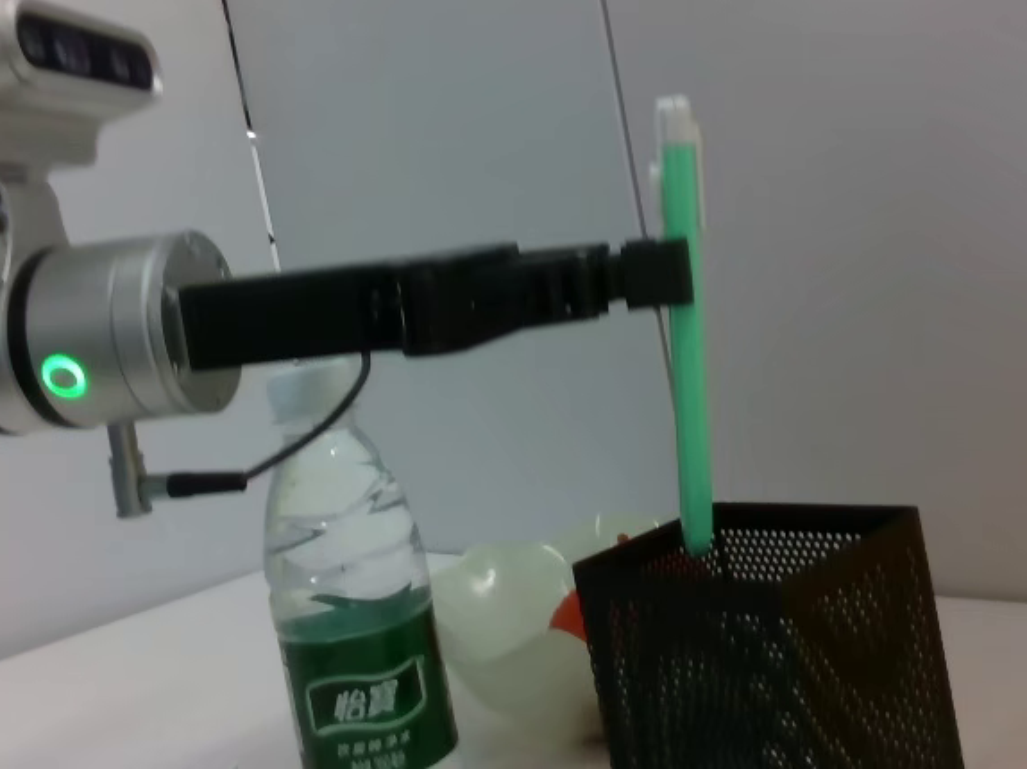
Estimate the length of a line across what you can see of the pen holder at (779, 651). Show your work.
Physical span ≈ 9.7 cm
Edges: (589, 636), (940, 636)
Span in pixels = 940 - 589 = 351 px
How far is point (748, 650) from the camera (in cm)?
27.1
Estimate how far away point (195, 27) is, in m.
0.936
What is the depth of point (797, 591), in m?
0.267
